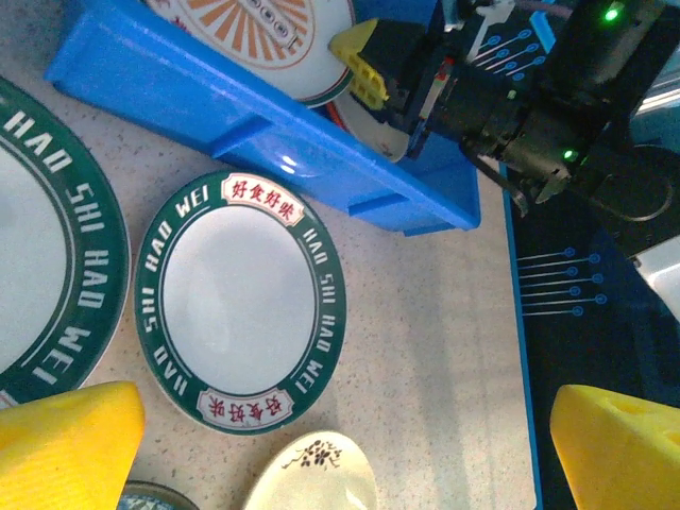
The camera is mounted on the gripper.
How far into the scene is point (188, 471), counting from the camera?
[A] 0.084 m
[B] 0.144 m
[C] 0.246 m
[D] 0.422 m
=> [C]
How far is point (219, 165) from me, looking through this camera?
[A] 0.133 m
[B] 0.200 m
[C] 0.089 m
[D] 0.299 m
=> [D]
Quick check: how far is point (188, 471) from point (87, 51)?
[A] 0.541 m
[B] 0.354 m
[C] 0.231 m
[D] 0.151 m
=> [C]
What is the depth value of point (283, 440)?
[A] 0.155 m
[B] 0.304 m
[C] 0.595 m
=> [B]
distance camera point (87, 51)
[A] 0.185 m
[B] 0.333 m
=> [A]
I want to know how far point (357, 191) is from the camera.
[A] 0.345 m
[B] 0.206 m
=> [A]
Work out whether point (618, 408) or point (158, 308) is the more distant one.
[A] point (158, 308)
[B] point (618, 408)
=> [A]
